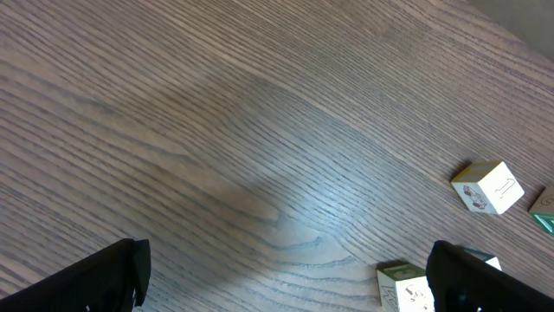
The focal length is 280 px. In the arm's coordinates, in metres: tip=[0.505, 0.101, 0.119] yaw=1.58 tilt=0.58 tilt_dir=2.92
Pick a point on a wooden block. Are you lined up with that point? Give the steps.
Wooden block: pixel (407, 295)
Where the gripper would land: (253, 217)
Offset right in the image ≈ 0.108 m
Offset up in the image ≈ -0.051 m
Image right, in the arm's axes = (cos(yaw), sin(yaw)) = (cos(1.58), sin(1.58)) = (-0.009, 1.000)
Image up, in the arm's axes = (-sin(yaw), cos(yaw)) = (-1.000, -0.009)
Move = offset right × image right + offset up × image up = 0.108 × (-0.009, 1.000) + (-0.051) × (-1.000, -0.009) = (0.050, 0.108) m
Target = tip + move = (0.505, 0.101) + (0.050, 0.108) = (0.555, 0.209) m
Length of the move = √(0.050² + 0.108²) = 0.119 m
Lined up (within 0.02 m)? 0.119 ≥ 0.02, so no
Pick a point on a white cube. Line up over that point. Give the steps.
White cube: pixel (489, 190)
Where the gripper would land: (253, 217)
Offset right in the image ≈ 0.177 m
Offset up in the image ≈ 0.023 m
Image right, in the arm's axes = (cos(yaw), sin(yaw)) = (cos(1.58), sin(1.58)) = (-0.009, 1.000)
Image up, in the arm's axes = (-sin(yaw), cos(yaw)) = (-1.000, -0.009)
Move = offset right × image right + offset up × image up = 0.177 × (-0.009, 1.000) + 0.023 × (-1.000, -0.009) = (-0.025, 0.177) m
Target = tip + move = (0.505, 0.101) + (-0.025, 0.177) = (0.480, 0.278) m
Length of the move = √((-0.025)² + 0.177²) = 0.179 m
Already lined up (within 0.02 m)? 0.179 ≥ 0.02, so no
